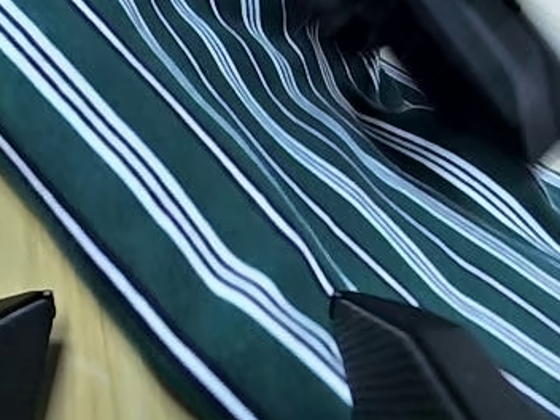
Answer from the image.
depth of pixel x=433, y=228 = 172 mm
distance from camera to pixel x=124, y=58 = 140 mm
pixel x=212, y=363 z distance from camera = 96 mm
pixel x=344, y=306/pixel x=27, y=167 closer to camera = Pixel x=344, y=306
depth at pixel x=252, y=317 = 101 mm
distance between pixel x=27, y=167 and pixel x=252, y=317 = 68 mm
